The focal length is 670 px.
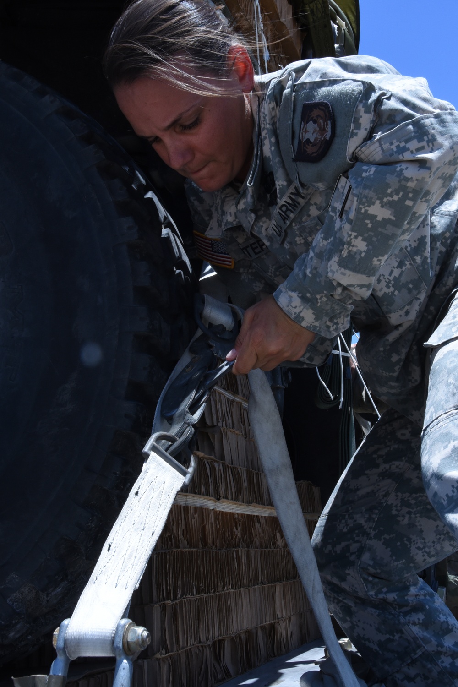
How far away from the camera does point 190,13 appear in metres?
1.11

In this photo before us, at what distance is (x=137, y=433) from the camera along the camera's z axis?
1.00m

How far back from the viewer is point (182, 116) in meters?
1.10

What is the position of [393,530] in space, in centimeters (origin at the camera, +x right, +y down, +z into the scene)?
(31, 35, 126)

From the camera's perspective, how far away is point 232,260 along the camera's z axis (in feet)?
4.40

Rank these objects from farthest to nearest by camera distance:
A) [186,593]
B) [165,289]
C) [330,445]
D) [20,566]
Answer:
[330,445], [186,593], [165,289], [20,566]

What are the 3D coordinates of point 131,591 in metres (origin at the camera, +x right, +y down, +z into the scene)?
(-0.11, 0.28, 0.76)

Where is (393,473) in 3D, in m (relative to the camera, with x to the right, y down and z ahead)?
(0.32, 0.25, 1.32)

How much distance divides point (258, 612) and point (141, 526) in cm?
97

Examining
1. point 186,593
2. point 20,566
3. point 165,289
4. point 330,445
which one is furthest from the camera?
point 330,445

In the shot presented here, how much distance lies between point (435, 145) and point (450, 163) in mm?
48

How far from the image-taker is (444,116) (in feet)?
3.31

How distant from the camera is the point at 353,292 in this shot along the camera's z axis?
1.07 meters

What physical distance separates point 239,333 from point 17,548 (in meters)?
0.48

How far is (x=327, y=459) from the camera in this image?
2.02 meters

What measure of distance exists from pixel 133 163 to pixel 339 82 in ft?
1.22

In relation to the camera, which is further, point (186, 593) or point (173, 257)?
point (186, 593)

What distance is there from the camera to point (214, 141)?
3.72 feet

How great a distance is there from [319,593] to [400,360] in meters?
0.43

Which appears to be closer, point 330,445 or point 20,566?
point 20,566

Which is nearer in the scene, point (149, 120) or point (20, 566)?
point (20, 566)

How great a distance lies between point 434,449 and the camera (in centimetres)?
94

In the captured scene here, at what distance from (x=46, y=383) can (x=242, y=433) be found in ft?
2.68
